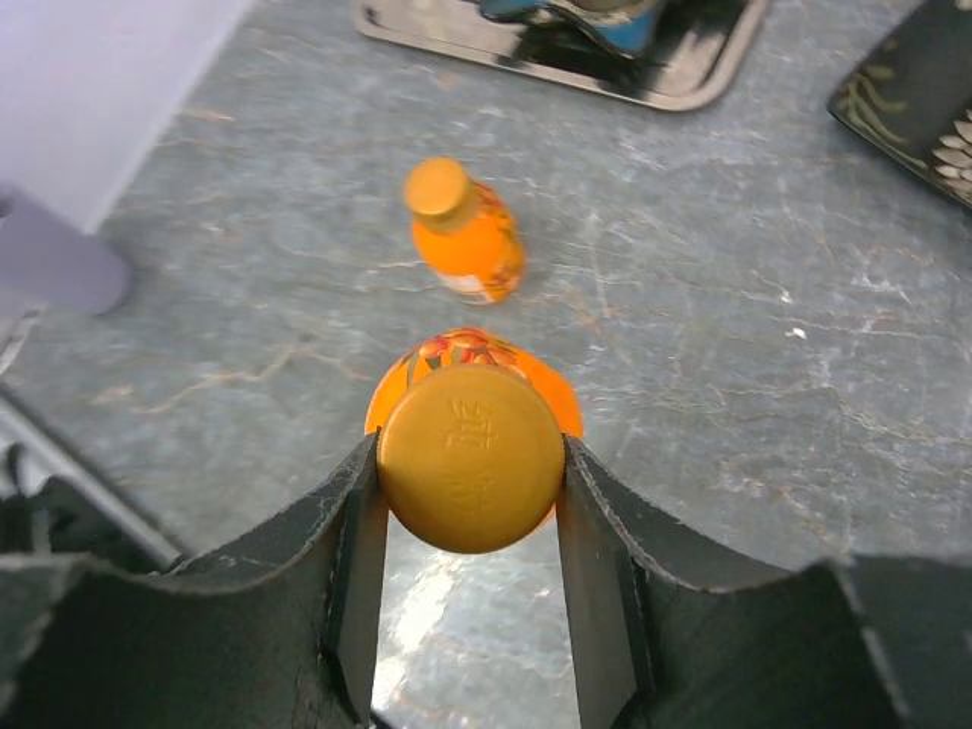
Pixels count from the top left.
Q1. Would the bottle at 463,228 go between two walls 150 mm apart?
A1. Yes

